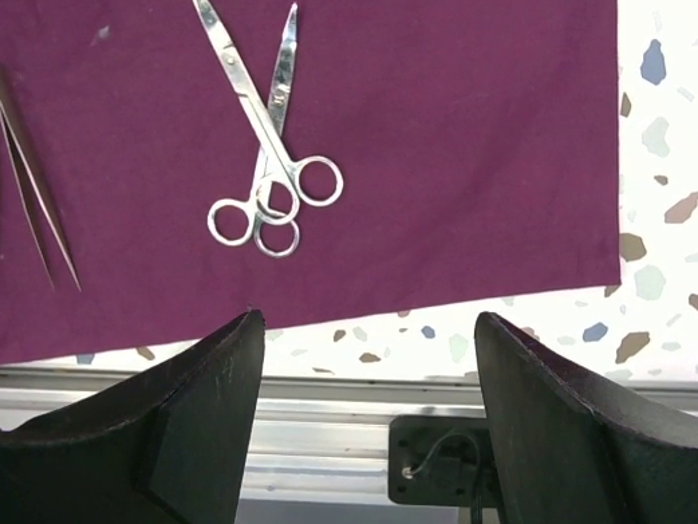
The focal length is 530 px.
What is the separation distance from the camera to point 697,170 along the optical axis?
0.896ft

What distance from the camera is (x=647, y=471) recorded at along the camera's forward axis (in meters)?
0.06

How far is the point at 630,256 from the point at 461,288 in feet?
0.32

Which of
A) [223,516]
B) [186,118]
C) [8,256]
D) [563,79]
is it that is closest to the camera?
[223,516]

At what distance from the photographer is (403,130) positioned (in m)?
0.28

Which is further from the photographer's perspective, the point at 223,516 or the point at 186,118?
the point at 186,118

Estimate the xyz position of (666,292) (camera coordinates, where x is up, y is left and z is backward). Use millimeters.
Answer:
(-18, -188, -301)

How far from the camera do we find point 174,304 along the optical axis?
33.5 cm

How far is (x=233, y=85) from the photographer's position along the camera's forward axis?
0.28 metres

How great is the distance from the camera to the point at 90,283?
0.34 meters

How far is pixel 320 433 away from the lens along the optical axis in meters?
0.36

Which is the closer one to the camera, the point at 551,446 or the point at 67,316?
the point at 551,446

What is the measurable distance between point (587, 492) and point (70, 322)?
348 millimetres

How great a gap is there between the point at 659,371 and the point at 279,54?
29.6 cm

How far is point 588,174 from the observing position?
27.8 centimetres

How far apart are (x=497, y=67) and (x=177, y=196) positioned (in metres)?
0.19

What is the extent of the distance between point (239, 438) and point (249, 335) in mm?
25

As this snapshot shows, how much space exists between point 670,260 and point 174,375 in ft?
0.96

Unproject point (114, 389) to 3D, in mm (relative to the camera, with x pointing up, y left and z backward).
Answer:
(-22, 41, -93)

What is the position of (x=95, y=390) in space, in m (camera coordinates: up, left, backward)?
(-0.088, 0.174, -0.368)

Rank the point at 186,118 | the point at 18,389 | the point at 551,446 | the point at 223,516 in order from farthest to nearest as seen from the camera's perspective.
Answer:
the point at 18,389 → the point at 186,118 → the point at 223,516 → the point at 551,446

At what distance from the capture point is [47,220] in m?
0.32

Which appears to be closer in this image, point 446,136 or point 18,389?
point 446,136
